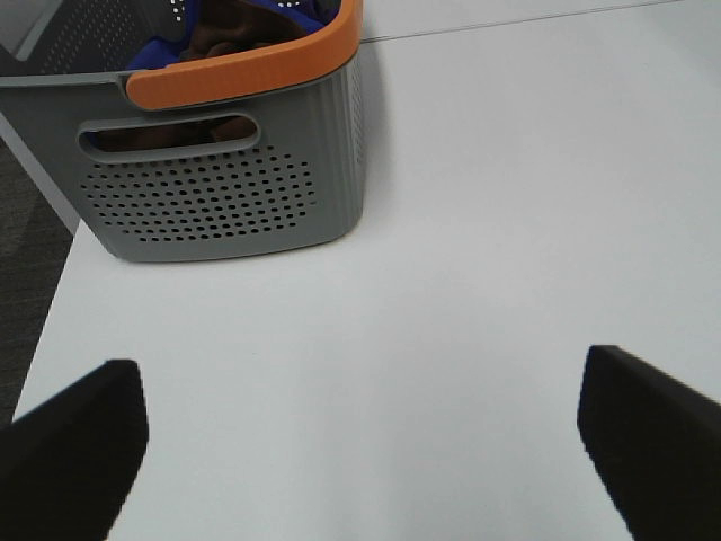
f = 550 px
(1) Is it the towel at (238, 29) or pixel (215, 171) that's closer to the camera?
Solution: Pixel (215, 171)
